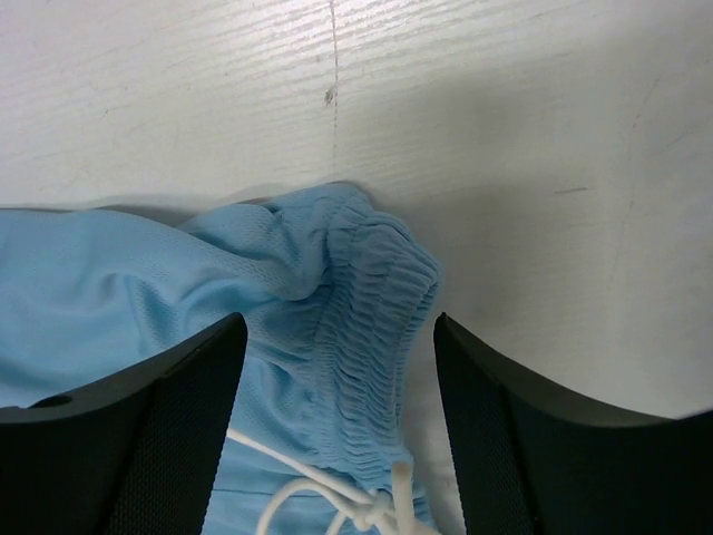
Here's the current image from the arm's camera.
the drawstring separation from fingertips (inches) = 5
